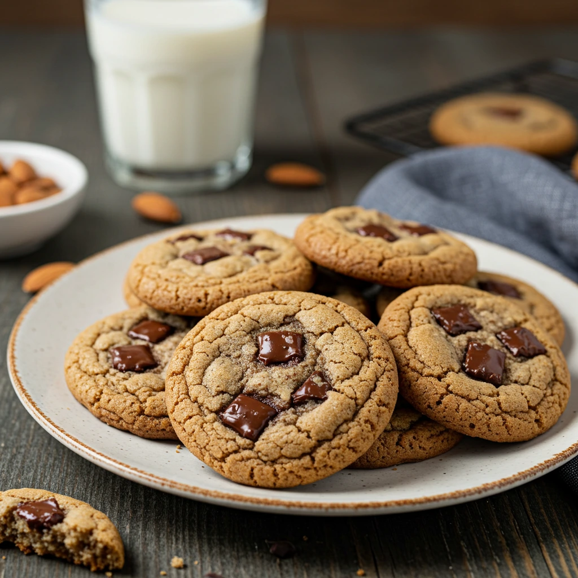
Report the point-to-point distance between the almond at [294, 175] and pixel [456, 427]. 20.5 centimeters
Determine whether the almond at [294, 175] or pixel [518, 323] is closer to the camera. pixel [518, 323]
Measure the straight-line distance from pixel [468, 360] to pixel [518, 323]. 2.6 centimeters
please estimate depth for pixel [468, 360] 27.2 centimeters
which one closer to camera, pixel [456, 427] or pixel [397, 178]? pixel [456, 427]
